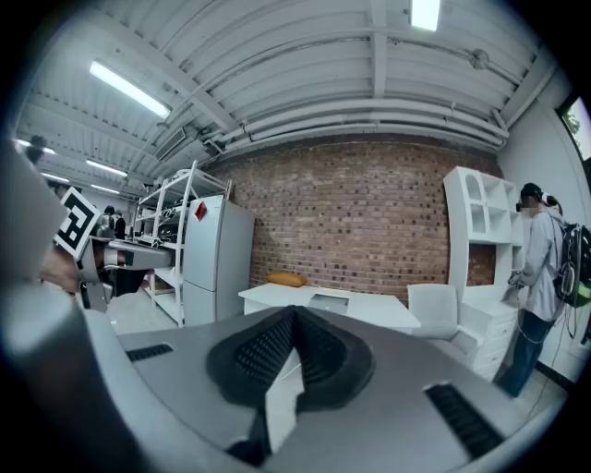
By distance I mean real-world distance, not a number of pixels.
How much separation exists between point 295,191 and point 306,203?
213mm

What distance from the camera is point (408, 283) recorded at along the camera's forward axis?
1.09 m

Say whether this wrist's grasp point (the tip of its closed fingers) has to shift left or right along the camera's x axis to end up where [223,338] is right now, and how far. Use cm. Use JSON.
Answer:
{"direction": "left", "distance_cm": 2.9}

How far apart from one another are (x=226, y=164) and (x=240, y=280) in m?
1.93

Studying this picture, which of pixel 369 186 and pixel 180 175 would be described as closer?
pixel 369 186

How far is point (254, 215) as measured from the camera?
1.63 m

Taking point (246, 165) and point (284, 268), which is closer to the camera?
point (284, 268)

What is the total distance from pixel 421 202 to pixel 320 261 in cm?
123.0

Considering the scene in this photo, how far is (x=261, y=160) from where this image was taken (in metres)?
1.82

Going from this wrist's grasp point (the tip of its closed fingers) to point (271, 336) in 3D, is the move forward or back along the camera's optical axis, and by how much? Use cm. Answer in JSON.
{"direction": "back", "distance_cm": 3.1}

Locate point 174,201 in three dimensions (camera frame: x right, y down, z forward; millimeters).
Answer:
(-2298, -663, 2064)

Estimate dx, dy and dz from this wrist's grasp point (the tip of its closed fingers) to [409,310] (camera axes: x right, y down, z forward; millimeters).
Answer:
(862, 506, 700)

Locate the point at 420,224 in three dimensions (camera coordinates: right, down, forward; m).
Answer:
(1.231, -0.122, 1.108)

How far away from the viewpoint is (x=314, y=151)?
1577 millimetres

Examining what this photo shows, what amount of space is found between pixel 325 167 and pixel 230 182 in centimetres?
134.5

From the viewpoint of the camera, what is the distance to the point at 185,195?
4.189 feet

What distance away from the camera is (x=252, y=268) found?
1.65 metres

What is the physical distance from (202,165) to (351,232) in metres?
2.80

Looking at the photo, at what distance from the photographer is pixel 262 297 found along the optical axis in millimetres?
967

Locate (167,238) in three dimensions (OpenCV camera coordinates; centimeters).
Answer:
(-167.9, 2.1, 142.4)

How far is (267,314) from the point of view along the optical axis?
0.09 metres

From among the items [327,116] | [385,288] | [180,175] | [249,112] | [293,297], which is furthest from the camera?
[249,112]

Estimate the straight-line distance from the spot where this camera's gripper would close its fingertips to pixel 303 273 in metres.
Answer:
1.38

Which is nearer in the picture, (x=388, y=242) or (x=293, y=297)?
(x=293, y=297)

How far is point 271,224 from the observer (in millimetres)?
1629

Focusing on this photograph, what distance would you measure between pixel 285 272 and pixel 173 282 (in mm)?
1325

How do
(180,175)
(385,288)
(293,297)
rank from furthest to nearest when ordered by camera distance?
(180,175) > (385,288) > (293,297)
